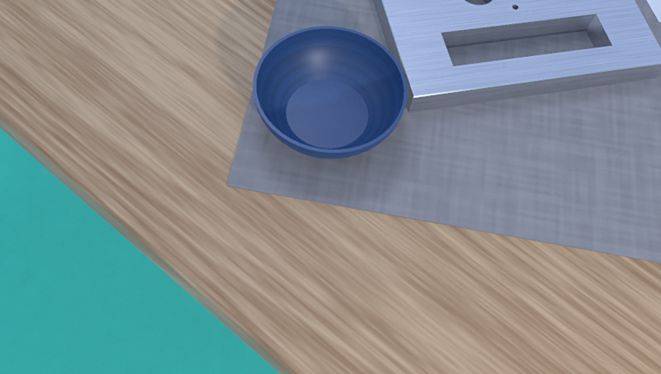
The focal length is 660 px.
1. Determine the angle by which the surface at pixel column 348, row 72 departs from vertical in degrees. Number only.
47
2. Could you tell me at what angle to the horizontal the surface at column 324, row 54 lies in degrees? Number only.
52
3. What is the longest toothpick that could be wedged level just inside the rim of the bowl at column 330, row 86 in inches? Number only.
3.2
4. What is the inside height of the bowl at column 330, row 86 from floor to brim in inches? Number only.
1.0
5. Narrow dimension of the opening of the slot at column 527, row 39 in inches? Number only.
1.0
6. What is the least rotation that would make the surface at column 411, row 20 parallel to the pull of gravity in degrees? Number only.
90
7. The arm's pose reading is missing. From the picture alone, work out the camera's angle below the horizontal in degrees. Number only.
62
